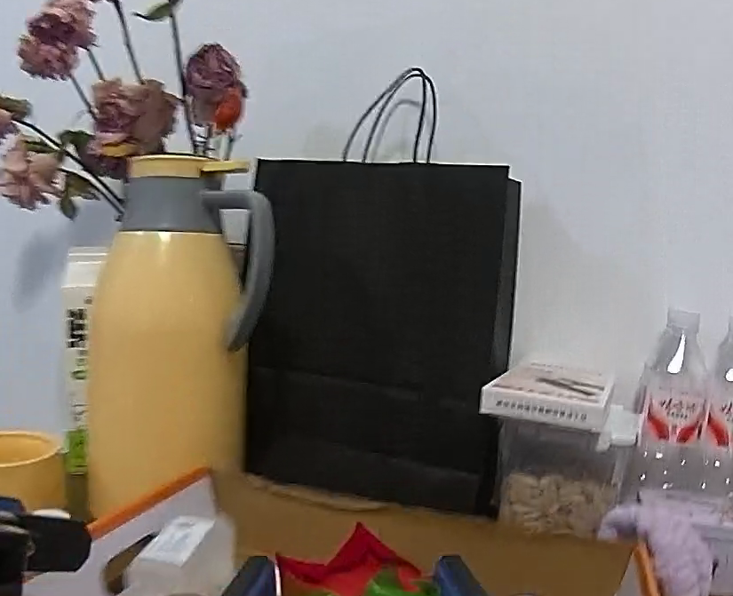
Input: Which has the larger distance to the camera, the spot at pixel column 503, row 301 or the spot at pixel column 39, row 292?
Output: the spot at pixel column 39, row 292
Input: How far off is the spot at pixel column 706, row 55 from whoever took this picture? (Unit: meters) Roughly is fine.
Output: about 0.58 meters
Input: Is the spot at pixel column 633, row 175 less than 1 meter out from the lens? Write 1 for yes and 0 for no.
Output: 1
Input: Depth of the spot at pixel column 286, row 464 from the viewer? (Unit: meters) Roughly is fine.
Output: about 0.63 meters
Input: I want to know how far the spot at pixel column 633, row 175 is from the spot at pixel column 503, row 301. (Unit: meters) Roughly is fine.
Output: about 0.21 meters
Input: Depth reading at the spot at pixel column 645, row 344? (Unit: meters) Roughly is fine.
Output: about 0.61 meters
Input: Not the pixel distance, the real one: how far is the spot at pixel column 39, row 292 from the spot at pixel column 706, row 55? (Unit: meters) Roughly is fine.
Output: about 0.90 meters
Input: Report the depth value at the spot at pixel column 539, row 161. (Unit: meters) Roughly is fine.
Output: about 0.65 meters
